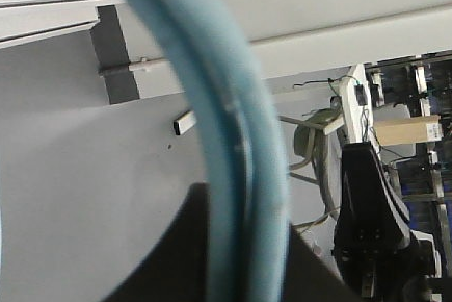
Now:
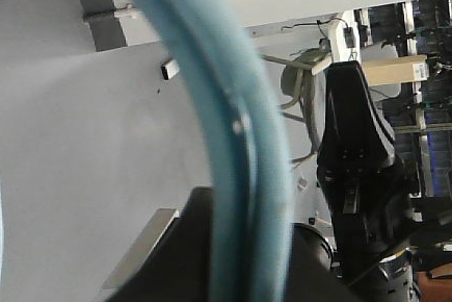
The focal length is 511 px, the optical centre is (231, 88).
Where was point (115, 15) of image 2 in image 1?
[130, 68]
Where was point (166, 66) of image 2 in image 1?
[179, 121]
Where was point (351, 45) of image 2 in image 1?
[363, 103]
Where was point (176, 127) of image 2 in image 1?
[186, 184]
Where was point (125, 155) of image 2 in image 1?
[133, 210]
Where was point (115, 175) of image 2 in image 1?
[123, 230]
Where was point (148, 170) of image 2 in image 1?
[156, 226]
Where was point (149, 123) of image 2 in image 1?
[158, 178]
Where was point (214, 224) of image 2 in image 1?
on the gripper
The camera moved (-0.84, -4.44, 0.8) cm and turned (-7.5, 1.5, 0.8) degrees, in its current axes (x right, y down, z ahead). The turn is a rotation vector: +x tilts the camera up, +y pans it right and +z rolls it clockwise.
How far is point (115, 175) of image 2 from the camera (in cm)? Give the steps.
Same point in image 1: (123, 230)
Lens distortion: small
Without the rotation = (123, 230) rotated by (7.5, -1.5, -0.8) degrees = (114, 162)
Parallax in y = 162 − 175 = -13 px
Pixels from centre = 162 − 88 = 74 px
Depth = (focal length × move down − pixels from centre × move ahead) / parallax = (511 × (-4.44) − 74 × 0.8) / (-13) = (-2268.84 − 59.2) / (-13) = -2328.04 / (-13) = 179.1 cm
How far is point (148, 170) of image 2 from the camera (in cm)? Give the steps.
Same point in image 1: (156, 226)
Lens distortion: small
Without the rotation = (156, 226) rotated by (7.5, -1.5, -0.8) degrees = (146, 158)
Parallax in y = 158 − 170 = -12 px
Pixels from centre = 158 − 88 = 70 px
Depth = (focal length × move down − pixels from centre × move ahead) / parallax = (511 × (-4.44) − 70 × 0.8) / (-12) = (-2268.84 − 56) / (-12) = -2324.84 / (-12) = 193.7 cm
